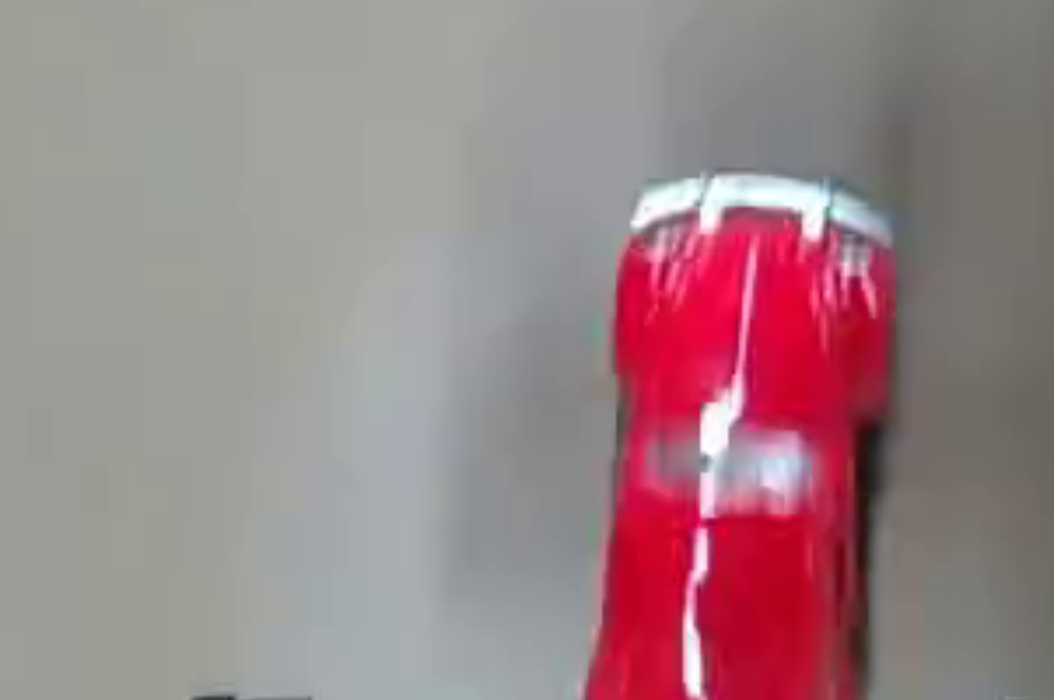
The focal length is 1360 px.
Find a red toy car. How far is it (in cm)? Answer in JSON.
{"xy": [737, 533], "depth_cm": 21.4}
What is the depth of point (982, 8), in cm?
23.4
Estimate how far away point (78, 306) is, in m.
0.255
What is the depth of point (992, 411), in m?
0.238
